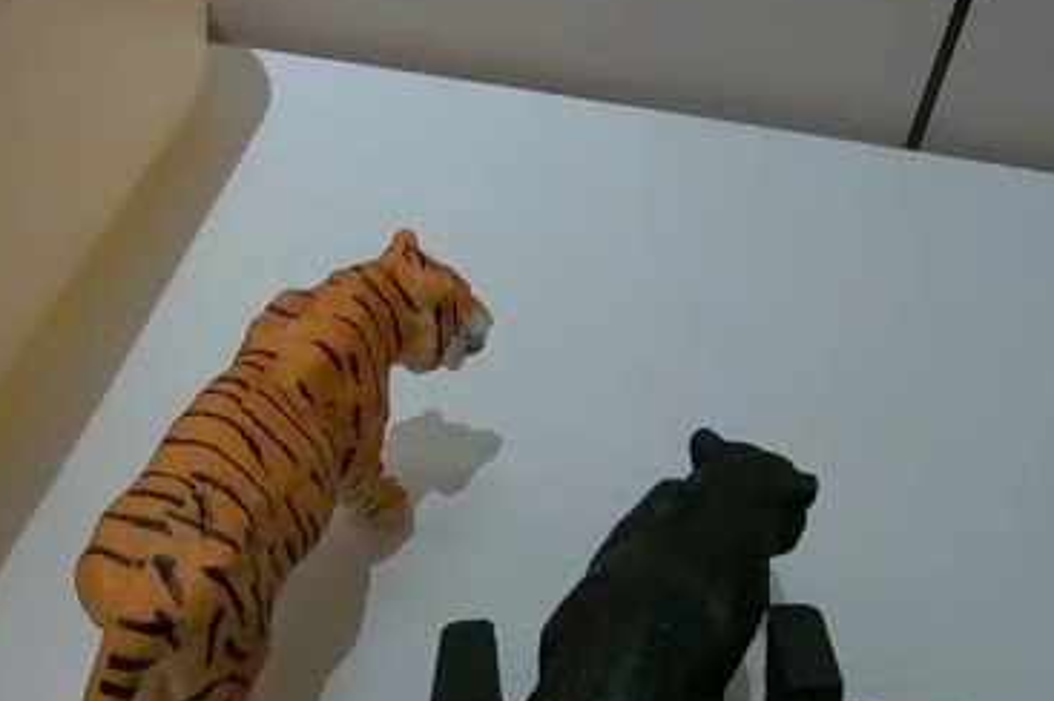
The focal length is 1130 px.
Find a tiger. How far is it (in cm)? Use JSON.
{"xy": [190, 553], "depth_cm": 14.2}
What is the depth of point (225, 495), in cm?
14.9
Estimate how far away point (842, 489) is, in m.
0.249
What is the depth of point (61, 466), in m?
0.216
